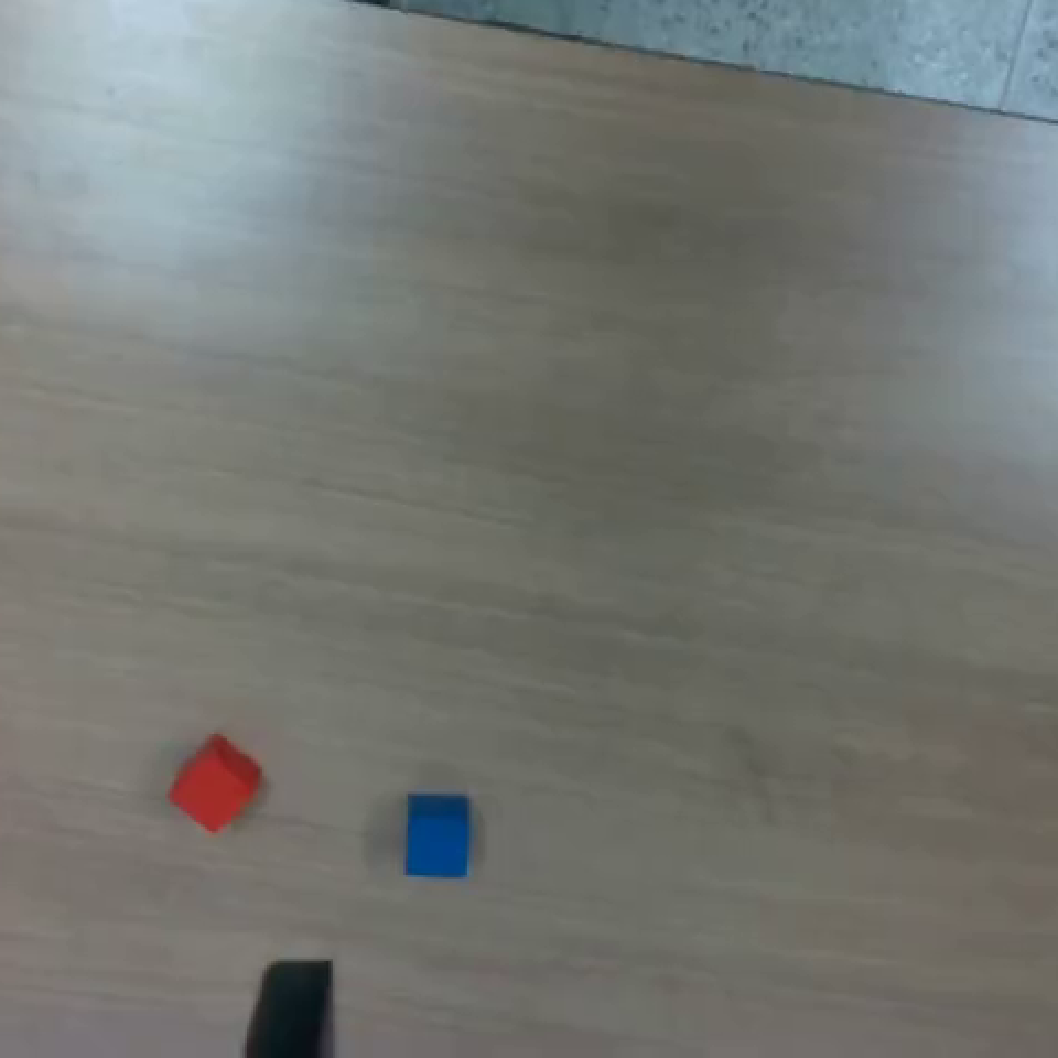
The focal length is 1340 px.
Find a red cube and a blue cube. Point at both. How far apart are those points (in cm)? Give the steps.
Red cube: pixel (221, 781), depth ≈ 53.9 cm
Blue cube: pixel (441, 832), depth ≈ 54.3 cm
Offset in the image plane ≈ 9.1 cm
Depth offset = 54.3 - 53.9 = 0.4 cm
Total distance = √(offset in the image plane² + depth offset²) = √(9.1² + 0.4²) = 9.1 cm
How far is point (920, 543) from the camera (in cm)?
54.5
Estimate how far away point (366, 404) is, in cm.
53.3
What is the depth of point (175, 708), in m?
0.559
